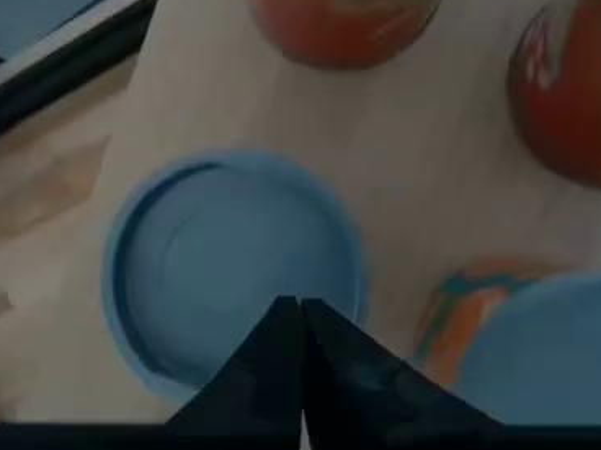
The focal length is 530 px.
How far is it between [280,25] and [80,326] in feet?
0.396

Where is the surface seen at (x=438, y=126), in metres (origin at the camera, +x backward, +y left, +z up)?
(-0.173, -0.044, 0.031)

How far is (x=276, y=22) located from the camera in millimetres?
149

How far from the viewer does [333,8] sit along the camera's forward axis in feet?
0.410

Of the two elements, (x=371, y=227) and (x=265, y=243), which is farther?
(x=371, y=227)

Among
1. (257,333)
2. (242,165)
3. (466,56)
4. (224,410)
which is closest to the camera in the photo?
(224,410)

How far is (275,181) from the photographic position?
0.120 metres

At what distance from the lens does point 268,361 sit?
0.075 metres

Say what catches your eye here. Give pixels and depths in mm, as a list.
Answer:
- cans (232, 268): 120 mm

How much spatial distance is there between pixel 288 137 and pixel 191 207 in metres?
0.063

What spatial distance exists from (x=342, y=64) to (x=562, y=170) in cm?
7.5

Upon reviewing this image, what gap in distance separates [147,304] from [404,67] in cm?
11.0

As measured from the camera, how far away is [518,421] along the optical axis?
12.7 centimetres

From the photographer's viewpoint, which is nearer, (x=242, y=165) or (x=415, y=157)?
(x=242, y=165)

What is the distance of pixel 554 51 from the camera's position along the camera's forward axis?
0.469 ft

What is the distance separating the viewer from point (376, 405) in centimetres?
6.5

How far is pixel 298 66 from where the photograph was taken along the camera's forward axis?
0.174m

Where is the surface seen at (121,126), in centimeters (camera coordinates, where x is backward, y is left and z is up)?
(-17.7, 6.1, 3.4)
